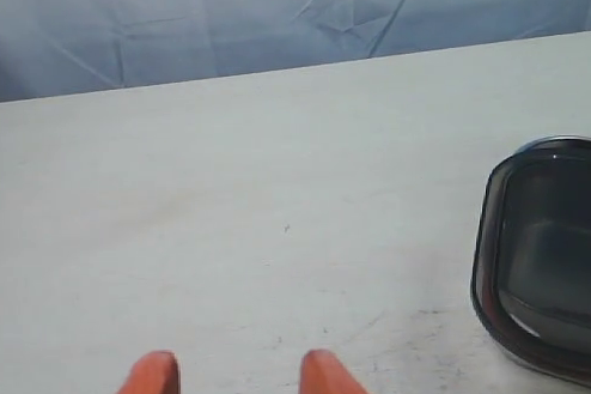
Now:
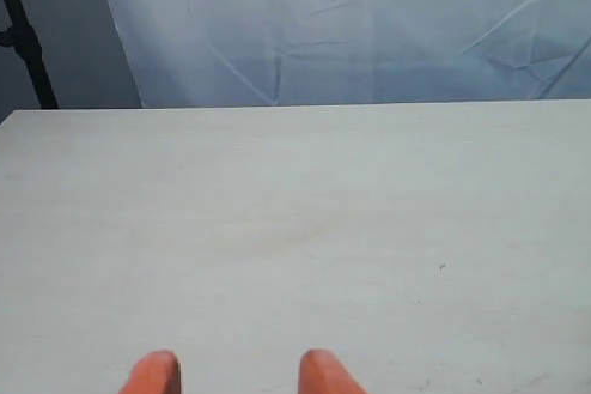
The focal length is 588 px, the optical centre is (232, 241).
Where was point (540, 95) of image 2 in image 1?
[368, 54]
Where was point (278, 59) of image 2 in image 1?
[116, 41]
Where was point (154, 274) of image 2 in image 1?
[0, 278]
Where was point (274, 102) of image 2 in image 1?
[120, 85]
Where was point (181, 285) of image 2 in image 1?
[30, 285]
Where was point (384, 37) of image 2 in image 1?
[216, 11]
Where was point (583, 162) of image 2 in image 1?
[404, 113]
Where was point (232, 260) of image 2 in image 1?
[83, 251]
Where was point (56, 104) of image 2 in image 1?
out of view
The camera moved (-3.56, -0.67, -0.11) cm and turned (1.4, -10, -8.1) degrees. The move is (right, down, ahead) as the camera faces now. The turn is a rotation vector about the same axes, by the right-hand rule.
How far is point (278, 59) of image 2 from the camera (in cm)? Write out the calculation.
Match in image 1: (116, 41)
Lens distortion: small
Corrected for the turn = (116, 41) rotated by (-1.4, 10, 8.1) degrees = (248, 53)
Disparity in x = 248 − 278 = -30 px
Pixels from centre = 248 − 232 = 16 px
Depth = (focal length × move right − pixels from centre × move ahead) / disparity = (588 × (-3.56) − 16 × (-0.11)) / (-30) = (-2093.28 − (-1.76)) / (-30) = -2091.52 / (-30) = 69.7 cm
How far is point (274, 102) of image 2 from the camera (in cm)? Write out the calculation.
Match in image 1: (120, 85)
Lens distortion: small
Corrected for the turn = (120, 85) rotated by (-1.4, 10, 8.1) degrees = (245, 96)
Disparity in x = 245 − 274 = -29 px
Pixels from centre = 245 − 232 = 13 px
Depth = (focal length × move right − pixels from centre × move ahead) / disparity = (588 × (-3.56) − 13 × (-0.11)) / (-29) = (-2093.28 − (-1.43)) / (-29) = -2091.85 / (-29) = 72.1 cm
